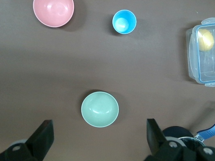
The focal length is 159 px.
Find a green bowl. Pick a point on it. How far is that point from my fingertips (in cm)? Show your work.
Where the fingertips would meet: pixel (100, 120), depth ~ 16.4 cm
Green bowl: pixel (100, 109), depth ~ 61.5 cm
Ahead = object depth - fingertip depth = 61.5 - 16.4 = 45.1 cm
Right of the fingertips ~ -3.1 cm
Down from the fingertips ~ 12.0 cm
Straight-line distance = sqrt(ahead**2 + right**2 + down**2) = sqrt(45.1**2 + (-3.1)**2 + 12.0**2) = 46.8 cm
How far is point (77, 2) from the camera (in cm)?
57.3
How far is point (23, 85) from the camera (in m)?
0.60
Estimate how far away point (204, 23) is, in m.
0.55
